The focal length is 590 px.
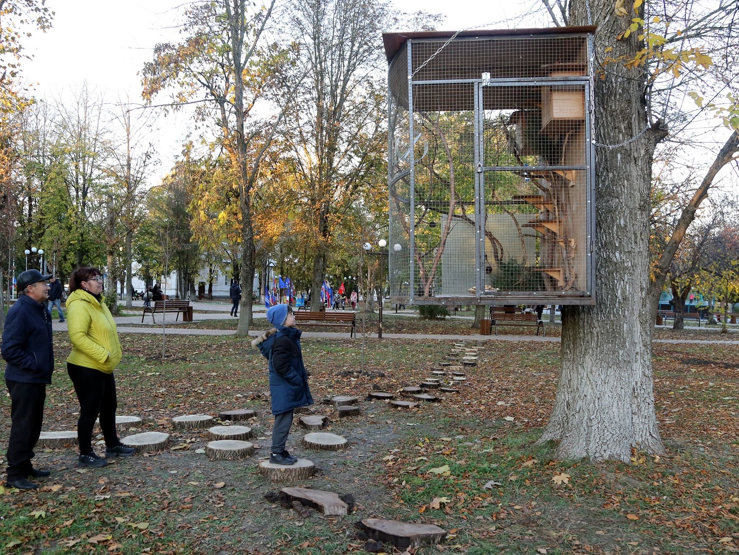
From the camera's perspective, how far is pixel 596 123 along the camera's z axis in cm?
530

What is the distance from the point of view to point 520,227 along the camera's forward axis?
5573mm

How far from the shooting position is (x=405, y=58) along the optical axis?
17.3 feet

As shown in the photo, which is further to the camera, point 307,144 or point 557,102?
point 307,144

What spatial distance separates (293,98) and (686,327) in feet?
87.6

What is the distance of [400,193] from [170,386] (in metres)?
5.44

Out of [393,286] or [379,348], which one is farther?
[379,348]

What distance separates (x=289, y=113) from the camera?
673 inches

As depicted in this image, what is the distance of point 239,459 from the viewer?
5514mm

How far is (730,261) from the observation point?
28518mm

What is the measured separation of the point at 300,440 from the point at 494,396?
3609 millimetres

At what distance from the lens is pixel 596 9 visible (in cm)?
548

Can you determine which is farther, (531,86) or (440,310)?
(440,310)

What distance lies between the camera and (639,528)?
403 cm

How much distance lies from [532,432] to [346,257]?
22.1m

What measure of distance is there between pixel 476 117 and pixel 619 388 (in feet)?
8.60

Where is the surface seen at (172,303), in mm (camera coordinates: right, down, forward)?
(-7651, 1023, 22748)

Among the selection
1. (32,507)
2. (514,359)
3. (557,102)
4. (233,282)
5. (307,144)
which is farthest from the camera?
(233,282)

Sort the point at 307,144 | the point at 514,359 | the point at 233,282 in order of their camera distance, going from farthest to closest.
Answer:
the point at 233,282, the point at 307,144, the point at 514,359

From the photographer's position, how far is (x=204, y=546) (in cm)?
372

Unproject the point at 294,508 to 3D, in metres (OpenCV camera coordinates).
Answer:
(-0.55, 1.67, 4.29)

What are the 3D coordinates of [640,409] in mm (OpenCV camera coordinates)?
(2345, 1142, 5288)

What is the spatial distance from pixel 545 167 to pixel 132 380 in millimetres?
7660
